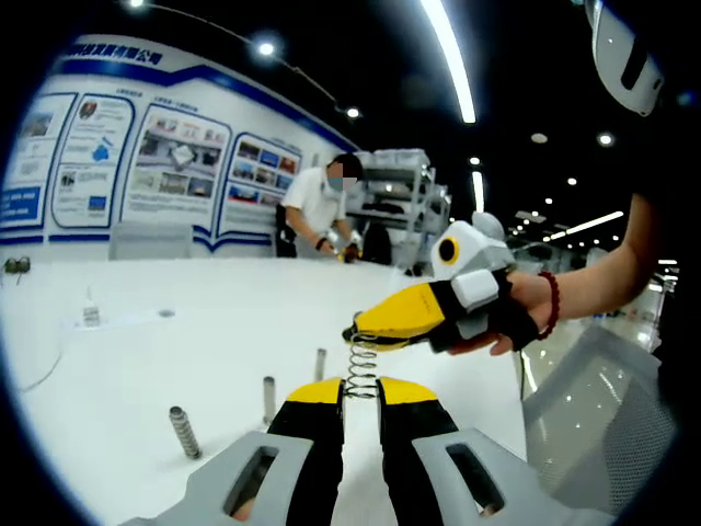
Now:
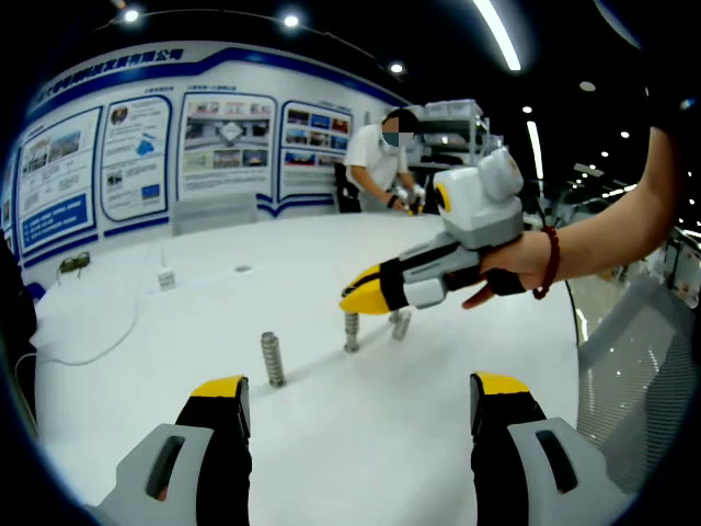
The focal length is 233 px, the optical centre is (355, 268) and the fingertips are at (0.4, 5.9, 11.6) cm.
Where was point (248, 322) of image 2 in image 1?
[163, 380]
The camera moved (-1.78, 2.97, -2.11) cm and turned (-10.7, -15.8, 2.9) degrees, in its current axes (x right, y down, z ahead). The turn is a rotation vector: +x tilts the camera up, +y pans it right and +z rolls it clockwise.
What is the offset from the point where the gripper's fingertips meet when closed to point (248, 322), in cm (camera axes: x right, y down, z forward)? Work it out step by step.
In image 1: (163, 380)
Lens distortion: too large to triangulate
Depth by eye ≈ 28.4 cm
Right of the camera ≈ -14.5 cm
Down from the camera ≈ 7.3 cm
Offset = (right, down, depth) − fingertips = (-14.5, 7.3, 28.4) − (0.4, 5.9, 11.6) = (-14.9, 1.4, 16.8) cm
If I closed now, would that point be between the fingertips? no
